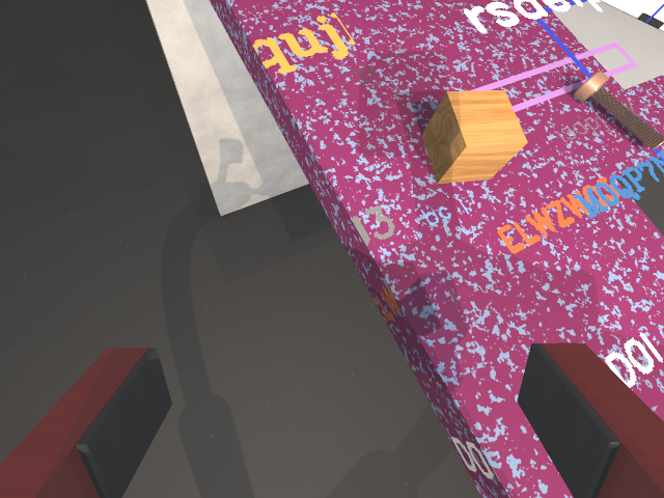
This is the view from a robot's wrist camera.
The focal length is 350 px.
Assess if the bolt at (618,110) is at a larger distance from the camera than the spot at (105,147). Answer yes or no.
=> no
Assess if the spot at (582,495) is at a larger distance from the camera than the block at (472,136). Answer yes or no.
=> no
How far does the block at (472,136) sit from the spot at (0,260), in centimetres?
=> About 131.3 cm.
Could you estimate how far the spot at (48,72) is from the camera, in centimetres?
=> Close to 123.6 cm.
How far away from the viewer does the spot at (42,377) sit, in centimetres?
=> It's roughly 90.3 cm from the lens.
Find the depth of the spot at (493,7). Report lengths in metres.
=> Around 0.217 m.
